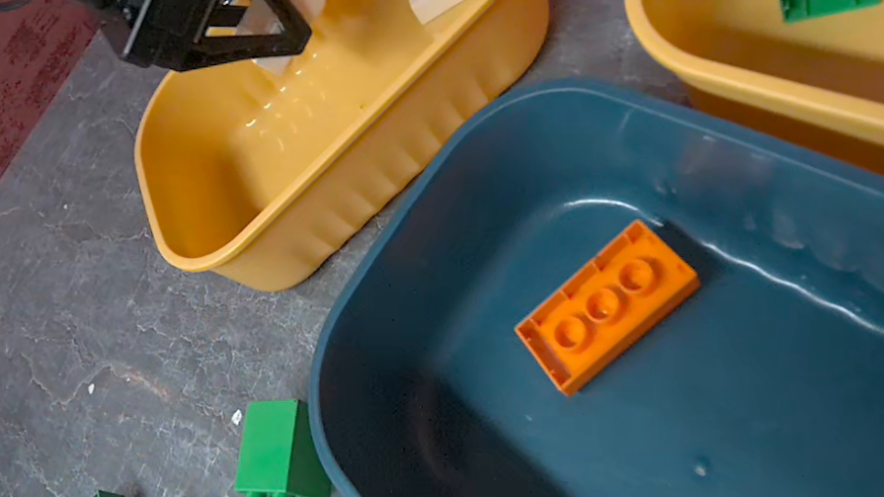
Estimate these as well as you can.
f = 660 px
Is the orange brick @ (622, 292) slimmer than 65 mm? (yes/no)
Yes
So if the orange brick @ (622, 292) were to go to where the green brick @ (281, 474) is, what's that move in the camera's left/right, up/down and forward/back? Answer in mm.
136 mm to the left, 77 mm down, 36 mm forward
